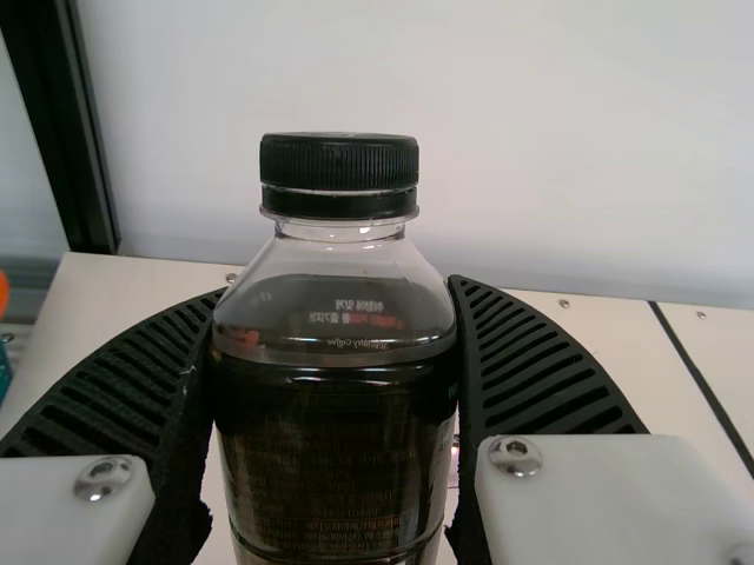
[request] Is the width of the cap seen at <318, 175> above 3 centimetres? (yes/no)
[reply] no
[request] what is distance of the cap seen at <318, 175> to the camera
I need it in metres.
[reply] 0.09 metres
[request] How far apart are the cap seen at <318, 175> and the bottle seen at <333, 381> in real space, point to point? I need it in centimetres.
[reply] 4 centimetres
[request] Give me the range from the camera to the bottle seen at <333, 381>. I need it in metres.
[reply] 0.09 metres
